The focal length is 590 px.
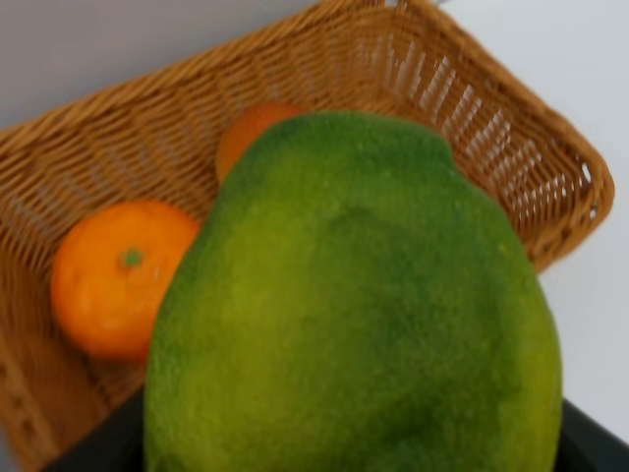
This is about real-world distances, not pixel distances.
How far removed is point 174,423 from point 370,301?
0.090ft

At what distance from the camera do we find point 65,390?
0.829 feet

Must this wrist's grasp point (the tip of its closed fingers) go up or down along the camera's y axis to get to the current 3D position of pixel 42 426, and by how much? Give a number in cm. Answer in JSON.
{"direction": "down", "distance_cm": 3.8}

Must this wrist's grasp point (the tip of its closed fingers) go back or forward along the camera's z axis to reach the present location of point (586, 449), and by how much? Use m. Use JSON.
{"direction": "back", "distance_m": 0.038}

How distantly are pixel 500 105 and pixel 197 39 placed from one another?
0.180m

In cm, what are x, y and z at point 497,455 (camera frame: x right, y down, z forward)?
(2.1, 2.5, 7.0)

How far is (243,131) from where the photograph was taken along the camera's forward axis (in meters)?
0.310

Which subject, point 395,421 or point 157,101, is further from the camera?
point 157,101

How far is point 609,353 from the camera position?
12.18 inches

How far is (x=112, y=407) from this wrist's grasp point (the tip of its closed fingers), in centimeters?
17.5

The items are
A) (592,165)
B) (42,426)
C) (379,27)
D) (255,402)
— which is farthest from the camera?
(379,27)

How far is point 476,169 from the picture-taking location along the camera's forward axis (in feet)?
1.145

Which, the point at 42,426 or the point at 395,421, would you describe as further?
the point at 42,426

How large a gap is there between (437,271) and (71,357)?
0.240 metres

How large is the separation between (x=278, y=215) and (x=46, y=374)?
0.703 feet

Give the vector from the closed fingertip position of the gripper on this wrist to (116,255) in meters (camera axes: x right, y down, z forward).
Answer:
(-0.088, -0.023, 0.125)

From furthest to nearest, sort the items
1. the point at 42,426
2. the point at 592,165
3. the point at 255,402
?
the point at 592,165
the point at 42,426
the point at 255,402

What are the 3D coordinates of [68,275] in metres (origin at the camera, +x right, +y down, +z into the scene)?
(-0.103, 0.015, 0.246)

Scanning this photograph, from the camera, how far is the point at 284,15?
378 millimetres

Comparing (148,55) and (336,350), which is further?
(148,55)

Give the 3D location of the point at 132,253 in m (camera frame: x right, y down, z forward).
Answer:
(-0.079, 0.006, 0.251)

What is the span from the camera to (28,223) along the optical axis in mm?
297

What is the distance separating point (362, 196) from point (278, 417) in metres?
0.028

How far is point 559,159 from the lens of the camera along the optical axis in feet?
1.003

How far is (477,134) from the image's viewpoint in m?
0.344

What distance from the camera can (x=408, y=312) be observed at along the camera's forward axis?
70 millimetres

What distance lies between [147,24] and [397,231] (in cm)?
30.2
